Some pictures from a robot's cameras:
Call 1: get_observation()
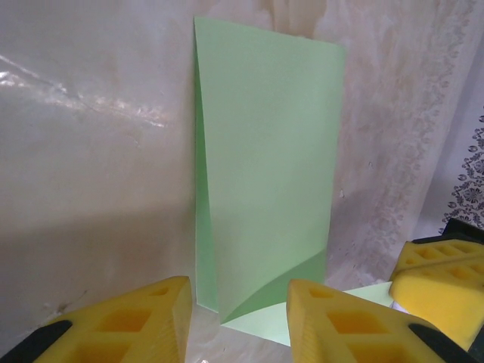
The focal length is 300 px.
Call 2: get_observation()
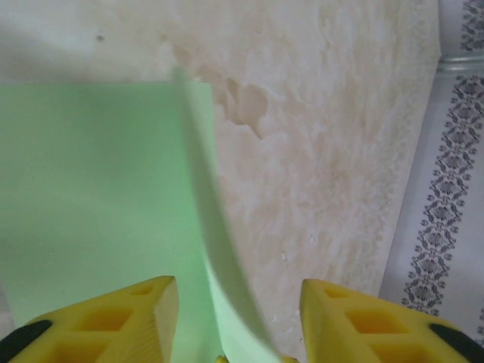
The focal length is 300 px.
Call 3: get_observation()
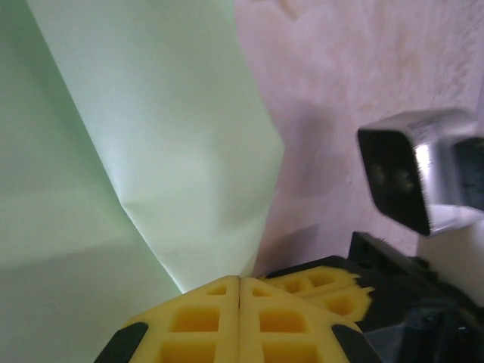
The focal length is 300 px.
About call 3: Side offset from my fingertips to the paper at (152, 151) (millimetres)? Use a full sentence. The TCP must translate sideways to align with the paper at (152, 151), by 22 millimeters to the left.
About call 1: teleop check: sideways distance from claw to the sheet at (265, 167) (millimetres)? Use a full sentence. The lateral shift required before the jaws line up with the sheet at (265, 167) is 10 millimeters to the right.
